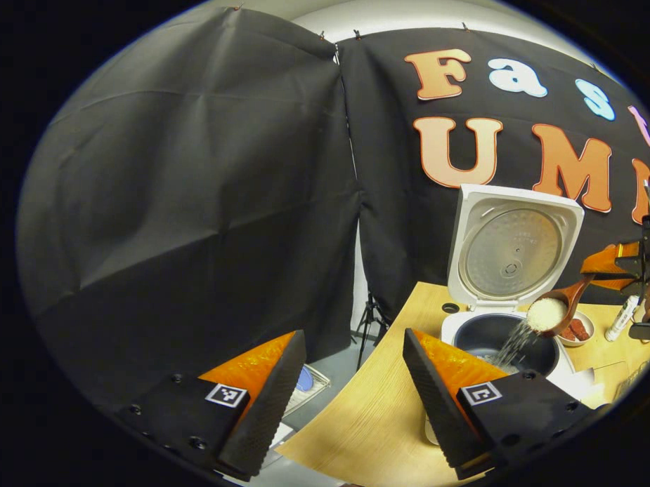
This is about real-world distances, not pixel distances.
Input: need distance the spot at (441, 273) to the spot at (315, 121)
Output: 87.4 centimeters.
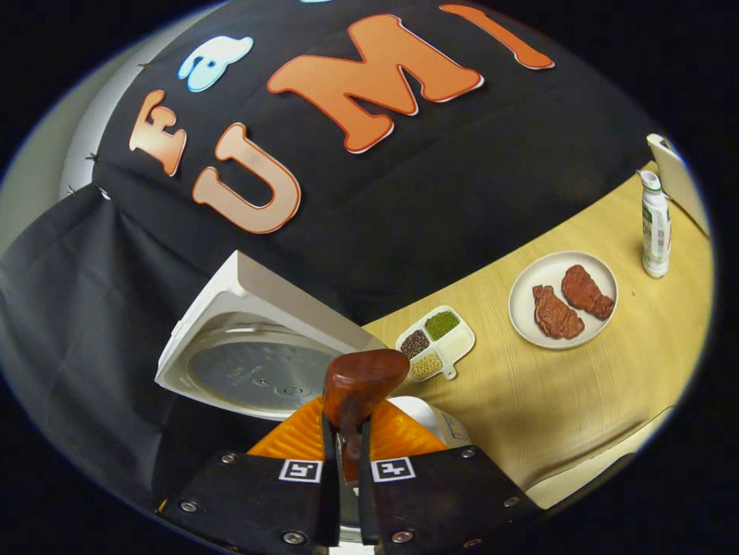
Input: need distance the white rice cooker near (248, 339) to the brown wooden spoon near (362, 385)
Output: 12.7 centimeters.
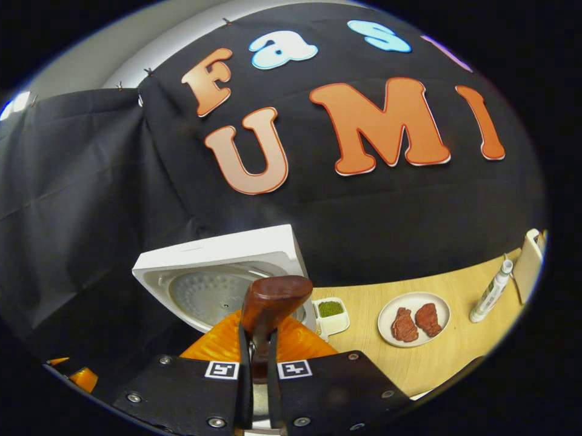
Input: need distance the spot at (244, 154) to the small compartment dish near (331, 315)
Output: 67.5 centimeters.
